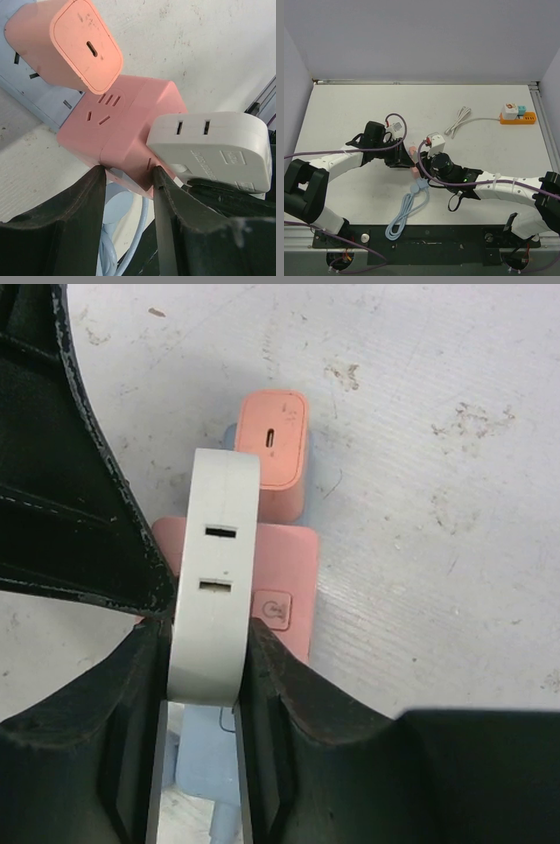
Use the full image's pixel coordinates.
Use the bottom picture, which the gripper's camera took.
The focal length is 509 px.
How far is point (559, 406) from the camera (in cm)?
24.1
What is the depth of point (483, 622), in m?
0.228
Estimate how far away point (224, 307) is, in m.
0.299
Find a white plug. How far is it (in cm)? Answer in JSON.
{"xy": [218, 577], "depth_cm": 11.7}
